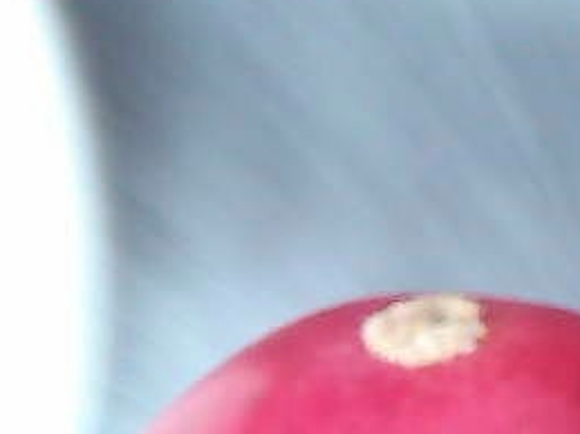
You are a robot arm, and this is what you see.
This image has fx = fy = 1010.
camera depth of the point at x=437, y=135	16.9 centimeters
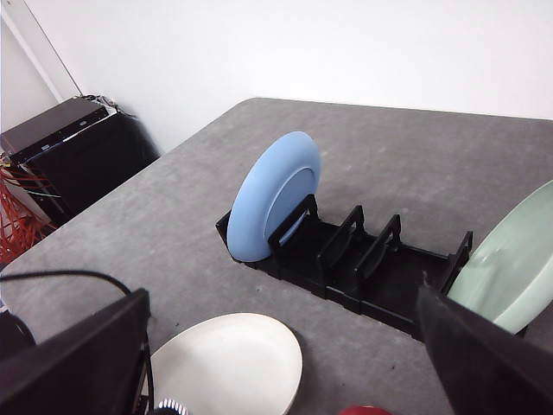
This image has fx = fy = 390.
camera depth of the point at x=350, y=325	47.6 centimeters
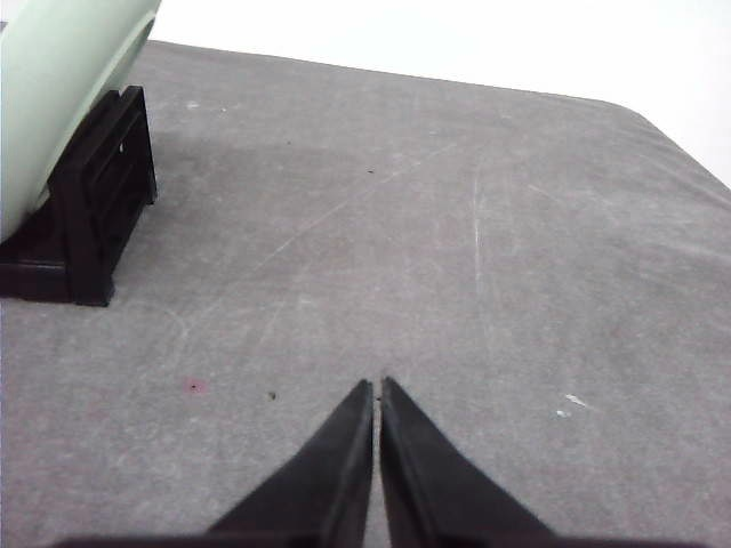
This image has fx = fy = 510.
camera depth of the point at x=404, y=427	9.5 centimeters
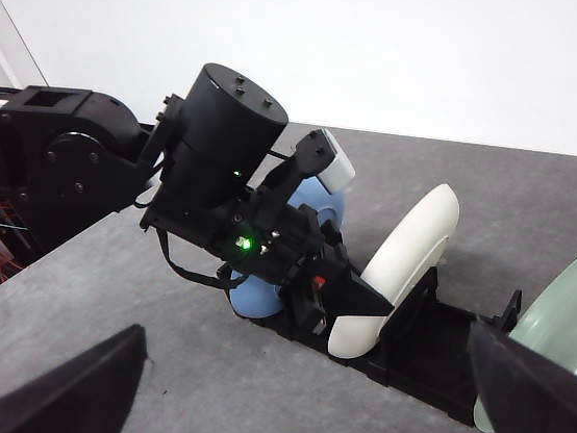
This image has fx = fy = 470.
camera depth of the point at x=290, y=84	103.6 centimeters
